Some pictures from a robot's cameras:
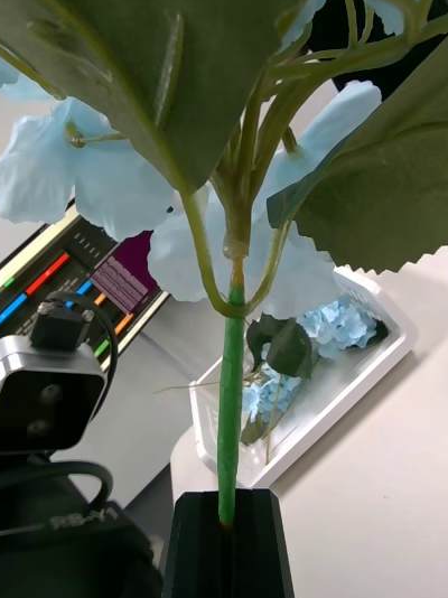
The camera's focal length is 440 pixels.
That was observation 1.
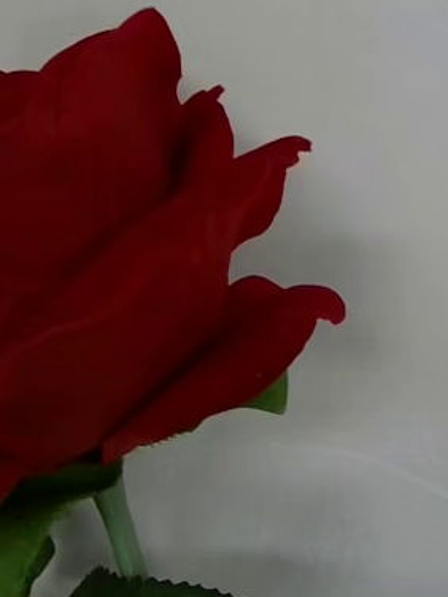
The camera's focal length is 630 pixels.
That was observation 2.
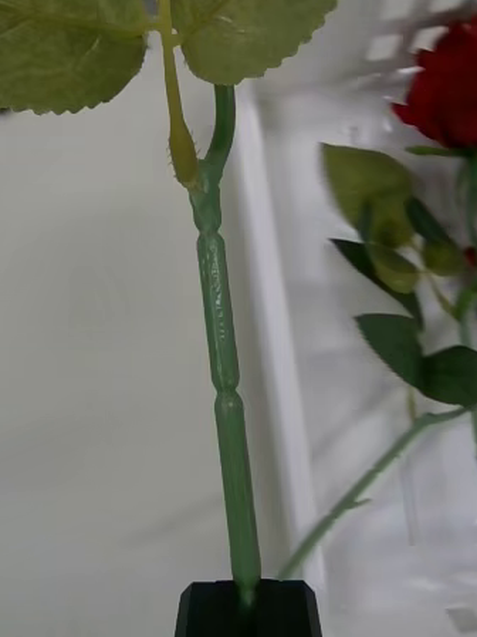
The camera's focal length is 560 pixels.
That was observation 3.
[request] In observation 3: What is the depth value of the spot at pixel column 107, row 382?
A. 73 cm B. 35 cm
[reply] B. 35 cm
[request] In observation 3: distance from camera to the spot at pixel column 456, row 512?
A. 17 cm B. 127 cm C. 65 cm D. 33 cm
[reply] D. 33 cm
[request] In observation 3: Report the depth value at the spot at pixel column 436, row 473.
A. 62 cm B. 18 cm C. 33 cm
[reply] C. 33 cm
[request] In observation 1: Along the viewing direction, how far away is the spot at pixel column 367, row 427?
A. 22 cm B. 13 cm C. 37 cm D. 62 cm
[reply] D. 62 cm
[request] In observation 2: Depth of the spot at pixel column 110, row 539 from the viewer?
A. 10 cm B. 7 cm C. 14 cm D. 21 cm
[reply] C. 14 cm
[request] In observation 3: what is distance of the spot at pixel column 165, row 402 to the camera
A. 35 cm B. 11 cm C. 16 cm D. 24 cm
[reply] A. 35 cm
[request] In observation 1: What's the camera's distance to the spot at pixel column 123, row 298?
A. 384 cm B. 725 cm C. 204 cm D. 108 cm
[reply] C. 204 cm
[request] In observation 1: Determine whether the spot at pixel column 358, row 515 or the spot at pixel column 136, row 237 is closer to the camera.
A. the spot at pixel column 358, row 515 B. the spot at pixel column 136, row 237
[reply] A. the spot at pixel column 358, row 515
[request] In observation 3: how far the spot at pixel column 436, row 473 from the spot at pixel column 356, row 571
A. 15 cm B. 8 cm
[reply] B. 8 cm
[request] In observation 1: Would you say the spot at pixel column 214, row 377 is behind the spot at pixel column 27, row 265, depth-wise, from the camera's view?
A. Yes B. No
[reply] B. No
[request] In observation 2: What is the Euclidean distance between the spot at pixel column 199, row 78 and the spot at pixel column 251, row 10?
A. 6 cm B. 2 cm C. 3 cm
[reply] B. 2 cm
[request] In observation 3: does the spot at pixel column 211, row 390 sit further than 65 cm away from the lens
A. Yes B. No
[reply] B. No
